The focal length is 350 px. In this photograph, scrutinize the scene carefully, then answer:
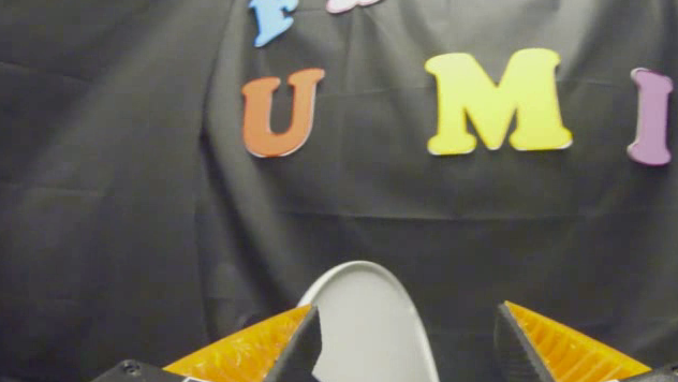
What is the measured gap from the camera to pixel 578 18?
29.16 inches

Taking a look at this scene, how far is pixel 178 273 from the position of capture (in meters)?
1.216

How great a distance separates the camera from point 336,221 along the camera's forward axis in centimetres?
113.2

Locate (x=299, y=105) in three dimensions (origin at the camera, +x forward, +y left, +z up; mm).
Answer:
(1206, 149, 345)

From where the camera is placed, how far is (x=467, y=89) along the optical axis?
0.939 m

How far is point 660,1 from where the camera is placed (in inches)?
22.49

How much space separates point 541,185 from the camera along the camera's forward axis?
836mm

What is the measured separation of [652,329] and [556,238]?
0.506 meters

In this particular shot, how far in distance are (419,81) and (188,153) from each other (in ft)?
2.953

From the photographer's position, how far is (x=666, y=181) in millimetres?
642

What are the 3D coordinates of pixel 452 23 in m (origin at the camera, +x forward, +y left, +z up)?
(0.958, -0.342, 0.631)

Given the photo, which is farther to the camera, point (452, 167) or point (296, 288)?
point (296, 288)

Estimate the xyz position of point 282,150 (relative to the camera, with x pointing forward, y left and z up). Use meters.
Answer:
(1.236, 0.207, 0.163)

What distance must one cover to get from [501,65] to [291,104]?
74.7cm

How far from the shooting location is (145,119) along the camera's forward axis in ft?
3.452

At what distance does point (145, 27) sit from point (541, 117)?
4.509ft

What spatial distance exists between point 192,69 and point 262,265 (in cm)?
89.7

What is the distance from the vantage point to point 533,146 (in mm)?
846

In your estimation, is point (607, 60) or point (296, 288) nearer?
point (607, 60)

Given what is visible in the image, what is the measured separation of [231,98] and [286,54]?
299 mm

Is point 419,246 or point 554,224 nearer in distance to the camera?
point 554,224
